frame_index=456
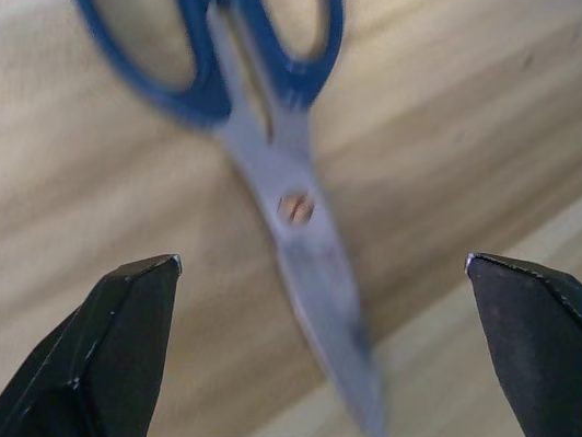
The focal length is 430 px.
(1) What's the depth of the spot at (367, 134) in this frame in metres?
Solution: Looks like 0.140 meters.
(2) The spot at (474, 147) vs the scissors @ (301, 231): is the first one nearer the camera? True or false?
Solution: False
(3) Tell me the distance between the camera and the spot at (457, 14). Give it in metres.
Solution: About 0.156 meters.
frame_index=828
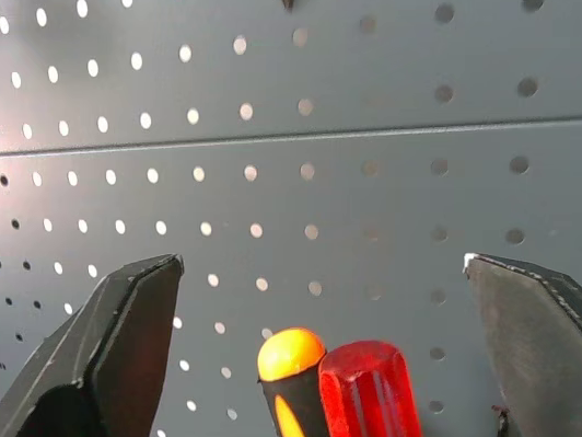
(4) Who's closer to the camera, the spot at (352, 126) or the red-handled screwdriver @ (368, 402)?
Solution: The closer one is the red-handled screwdriver @ (368, 402).
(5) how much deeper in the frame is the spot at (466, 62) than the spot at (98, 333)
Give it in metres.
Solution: Just about 0.088 meters.
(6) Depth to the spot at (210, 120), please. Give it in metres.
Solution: I'd estimate 0.192 meters.
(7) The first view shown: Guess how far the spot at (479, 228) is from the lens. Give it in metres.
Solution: Depth: 0.146 meters.
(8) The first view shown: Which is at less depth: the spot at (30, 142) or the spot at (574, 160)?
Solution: That would be the spot at (30, 142).
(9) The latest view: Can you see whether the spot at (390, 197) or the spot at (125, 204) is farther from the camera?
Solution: It would be the spot at (125, 204).
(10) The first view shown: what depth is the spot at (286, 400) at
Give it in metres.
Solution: 0.121 meters or so.
